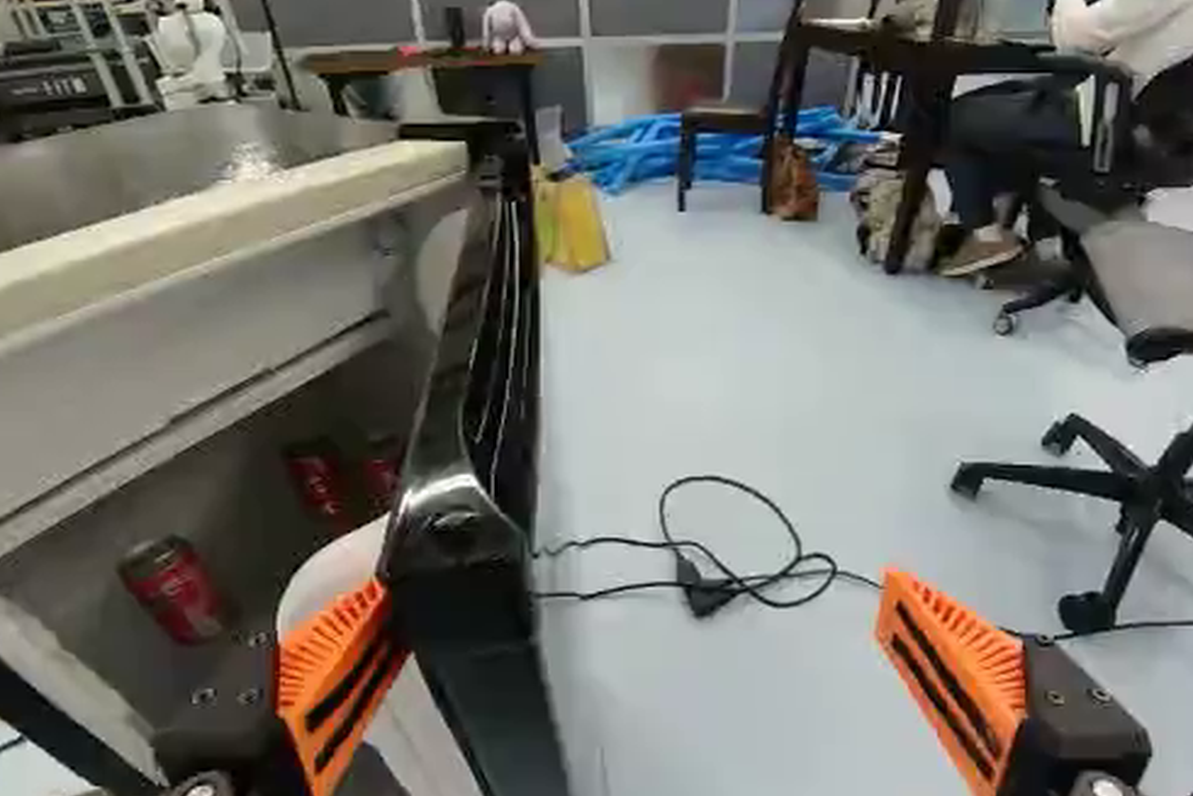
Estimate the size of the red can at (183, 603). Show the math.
True span ≈ 11.1 cm
Opposite edges: (144, 544), (209, 641)
Apparent span = √((209 - 144)² + (641 - 544)²) = 117 px
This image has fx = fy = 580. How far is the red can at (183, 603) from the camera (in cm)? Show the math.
Depth = focal length × true span / apparent span = 580 × 11.1 / 117 = 55.0 cm
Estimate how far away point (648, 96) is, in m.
3.46
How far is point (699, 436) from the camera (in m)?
1.52
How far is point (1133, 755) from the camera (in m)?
0.11
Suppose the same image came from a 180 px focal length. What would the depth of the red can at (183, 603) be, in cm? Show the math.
Depth = focal length × true span / apparent span = 180 × 11.1 / 117 = 17.1 cm
